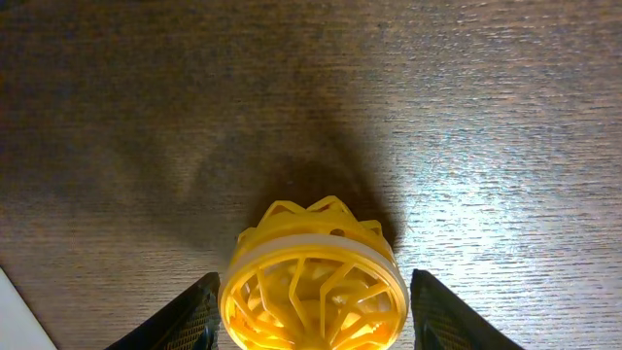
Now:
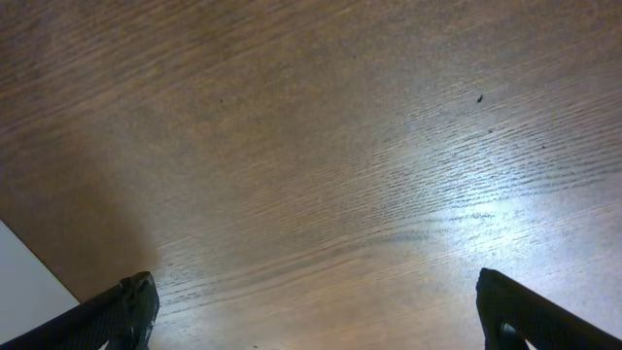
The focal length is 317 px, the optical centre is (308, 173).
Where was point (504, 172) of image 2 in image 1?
out of view
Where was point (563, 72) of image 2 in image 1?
out of view
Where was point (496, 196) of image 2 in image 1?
out of view
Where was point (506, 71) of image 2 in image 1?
out of view
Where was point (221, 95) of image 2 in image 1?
out of view
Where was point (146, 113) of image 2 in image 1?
[433, 15]
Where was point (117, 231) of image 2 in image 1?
[199, 253]
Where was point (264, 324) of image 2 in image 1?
out of view
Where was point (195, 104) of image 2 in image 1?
[565, 37]
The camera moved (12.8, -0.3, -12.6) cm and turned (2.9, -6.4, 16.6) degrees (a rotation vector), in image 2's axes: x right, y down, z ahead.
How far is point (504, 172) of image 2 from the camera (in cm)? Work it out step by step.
Match in image 1: out of view, so can't triangulate
Depth ≈ 21.8 cm
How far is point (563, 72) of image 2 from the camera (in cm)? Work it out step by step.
Match in image 1: out of view, so can't triangulate
Depth ≈ 19.0 cm
